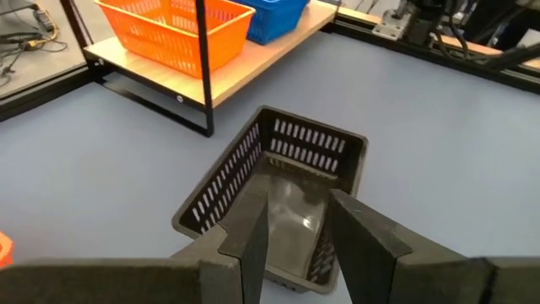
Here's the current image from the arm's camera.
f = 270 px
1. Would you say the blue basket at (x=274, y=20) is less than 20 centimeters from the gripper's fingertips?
no
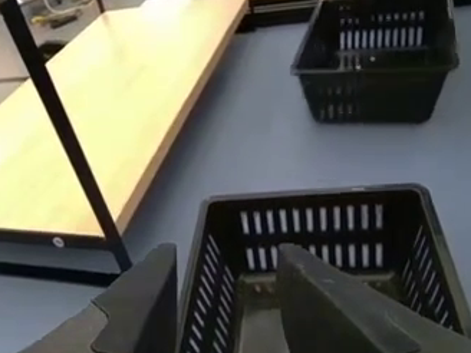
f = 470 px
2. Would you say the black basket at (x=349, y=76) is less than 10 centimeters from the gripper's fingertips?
no
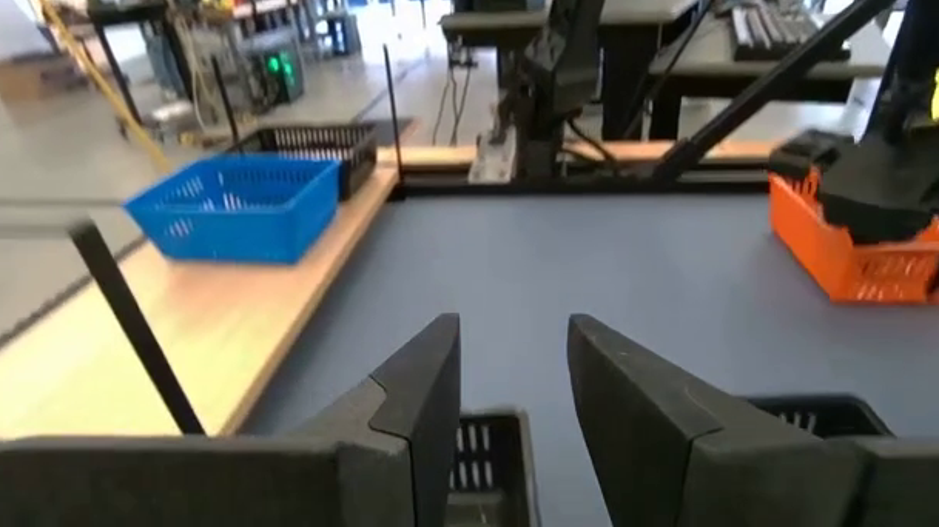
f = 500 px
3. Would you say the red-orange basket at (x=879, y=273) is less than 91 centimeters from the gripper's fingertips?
yes
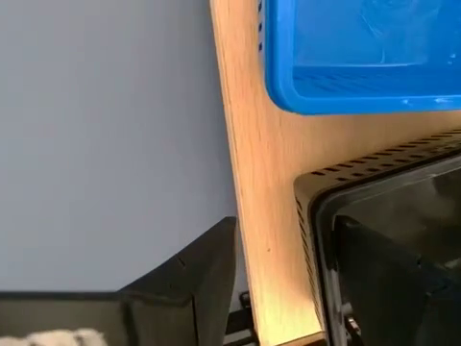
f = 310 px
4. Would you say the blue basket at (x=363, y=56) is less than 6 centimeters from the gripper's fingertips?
no
